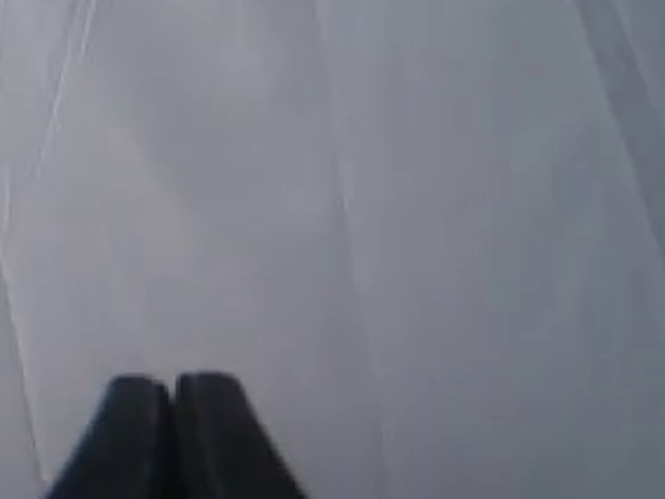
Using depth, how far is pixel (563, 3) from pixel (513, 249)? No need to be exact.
16cm
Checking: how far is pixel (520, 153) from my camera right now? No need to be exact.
76cm
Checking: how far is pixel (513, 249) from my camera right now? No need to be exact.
78cm
